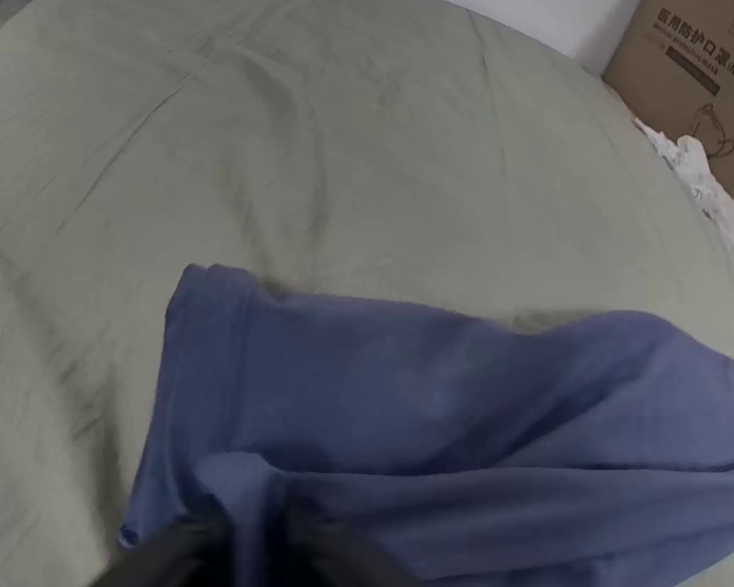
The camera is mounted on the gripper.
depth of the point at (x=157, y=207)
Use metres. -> 0.180 m
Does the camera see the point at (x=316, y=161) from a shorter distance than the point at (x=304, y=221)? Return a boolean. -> False
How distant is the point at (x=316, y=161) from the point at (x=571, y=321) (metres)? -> 0.186 m
